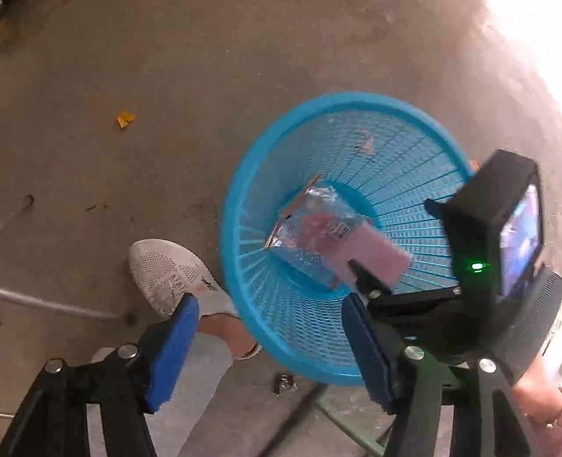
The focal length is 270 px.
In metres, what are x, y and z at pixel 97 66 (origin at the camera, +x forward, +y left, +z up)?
(0.417, 0.401, 0.367)

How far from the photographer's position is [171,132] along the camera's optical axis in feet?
1.37

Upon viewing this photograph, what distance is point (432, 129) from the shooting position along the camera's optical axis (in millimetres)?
200

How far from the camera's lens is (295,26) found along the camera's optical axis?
0.43 m

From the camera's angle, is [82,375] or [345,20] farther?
[345,20]

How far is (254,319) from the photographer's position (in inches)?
7.59

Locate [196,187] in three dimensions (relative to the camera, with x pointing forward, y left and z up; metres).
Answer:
(0.417, 0.136, 0.067)

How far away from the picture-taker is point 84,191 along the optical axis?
16.07 inches

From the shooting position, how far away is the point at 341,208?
39.8 cm

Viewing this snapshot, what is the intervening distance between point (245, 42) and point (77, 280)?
0.56 m

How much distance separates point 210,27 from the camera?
1.408 feet

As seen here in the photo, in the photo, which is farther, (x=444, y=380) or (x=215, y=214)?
(x=215, y=214)

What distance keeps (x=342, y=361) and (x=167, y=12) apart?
2.360ft

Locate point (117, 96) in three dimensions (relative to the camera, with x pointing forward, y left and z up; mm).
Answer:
(417, 320, 265)

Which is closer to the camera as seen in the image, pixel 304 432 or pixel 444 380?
pixel 444 380

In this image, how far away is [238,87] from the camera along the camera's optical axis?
426 millimetres

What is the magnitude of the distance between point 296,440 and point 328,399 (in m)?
0.11

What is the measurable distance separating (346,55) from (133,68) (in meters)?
0.43

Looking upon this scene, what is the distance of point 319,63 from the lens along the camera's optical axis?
43.3cm

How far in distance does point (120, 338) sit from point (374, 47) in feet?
2.47

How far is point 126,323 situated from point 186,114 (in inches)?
15.17
